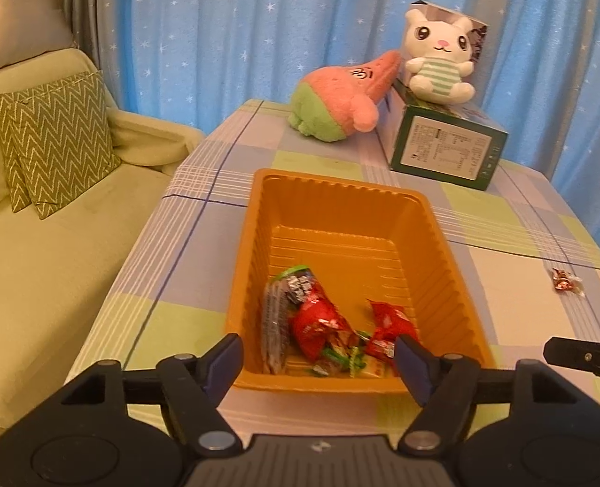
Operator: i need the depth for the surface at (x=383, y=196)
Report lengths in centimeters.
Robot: 41.8 centimeters
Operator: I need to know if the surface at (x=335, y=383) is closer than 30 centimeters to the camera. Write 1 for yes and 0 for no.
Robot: 1
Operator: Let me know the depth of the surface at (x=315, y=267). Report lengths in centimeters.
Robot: 39.1 centimeters
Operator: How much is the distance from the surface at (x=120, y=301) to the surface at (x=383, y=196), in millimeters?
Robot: 320 millimeters
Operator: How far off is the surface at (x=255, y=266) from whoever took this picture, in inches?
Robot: 12.1 inches
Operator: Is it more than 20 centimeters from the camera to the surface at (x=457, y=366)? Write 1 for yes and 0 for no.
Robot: 0
